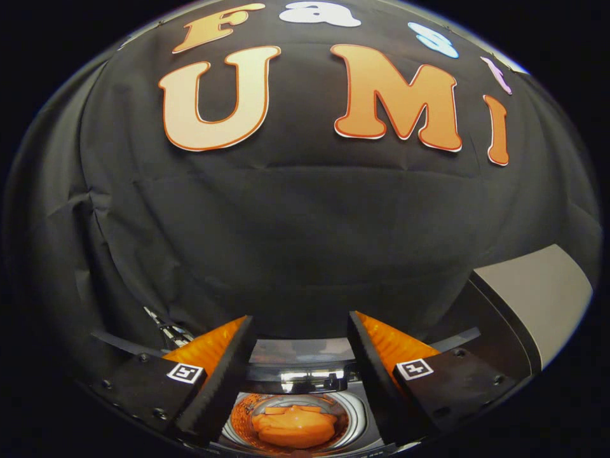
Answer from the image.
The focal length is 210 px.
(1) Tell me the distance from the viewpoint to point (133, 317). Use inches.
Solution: Roughly 19.6 in
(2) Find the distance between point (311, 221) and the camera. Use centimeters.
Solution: Roughly 51.9 cm
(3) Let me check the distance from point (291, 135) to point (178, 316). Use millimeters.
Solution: Roughly 790 mm
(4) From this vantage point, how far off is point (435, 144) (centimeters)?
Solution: Roughly 41.9 cm
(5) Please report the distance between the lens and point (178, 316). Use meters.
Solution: Roughly 0.618 m
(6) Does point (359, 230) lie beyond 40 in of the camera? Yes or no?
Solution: No
